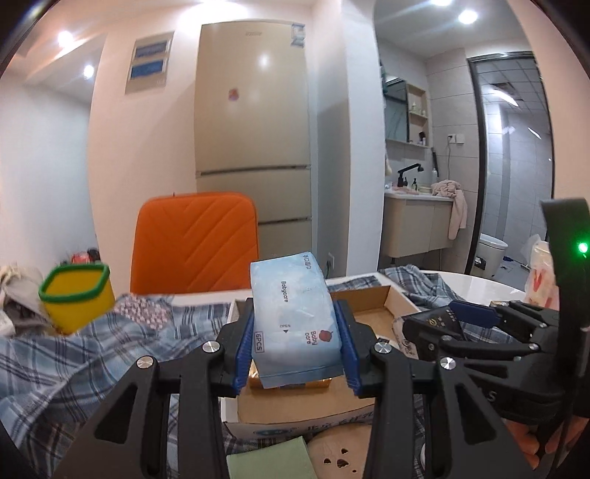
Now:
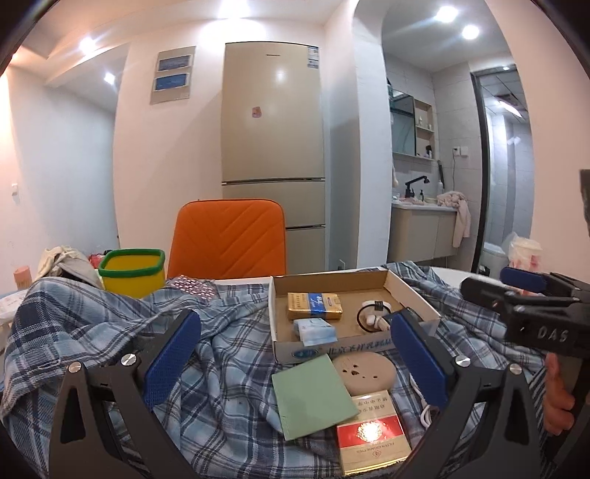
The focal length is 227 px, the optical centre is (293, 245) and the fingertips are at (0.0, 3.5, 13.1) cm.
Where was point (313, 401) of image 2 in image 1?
out of view
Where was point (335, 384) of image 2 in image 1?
out of view
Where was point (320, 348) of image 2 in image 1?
[295, 428]
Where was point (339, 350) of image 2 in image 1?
[322, 426]
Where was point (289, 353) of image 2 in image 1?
[250, 432]
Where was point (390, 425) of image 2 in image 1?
out of view
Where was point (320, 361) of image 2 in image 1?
[289, 449]
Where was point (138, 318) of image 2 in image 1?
[59, 372]
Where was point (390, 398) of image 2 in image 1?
out of view
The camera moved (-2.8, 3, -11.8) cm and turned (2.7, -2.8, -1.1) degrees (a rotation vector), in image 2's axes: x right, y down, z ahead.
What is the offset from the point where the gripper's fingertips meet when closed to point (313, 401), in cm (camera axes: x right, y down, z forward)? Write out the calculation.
Match in image 1: out of view, so can't triangulate
Depth ~ 18.0 cm
Right of the camera ~ 1.9 cm
Down from the camera ~ 14.9 cm
From the fingertips = (right, down, depth) - fingertips = (1.9, 14.9, 18.0) - (0.0, 3.5, 13.1) = (1.9, 11.4, 4.9) cm
Would closing now pinch that exact spot? no
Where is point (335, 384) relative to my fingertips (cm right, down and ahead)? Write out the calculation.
Match in image 1: out of view, so can't triangulate
Depth ~ 19.1 cm
Right of the camera ~ 4.1 cm
Down from the camera ~ 13.7 cm
From the fingertips = (right, down, depth) - fingertips = (4.1, 13.7, 19.1) - (0.0, 3.5, 13.1) = (4.1, 10.2, 6.0) cm
Would closing now pinch that exact spot? no
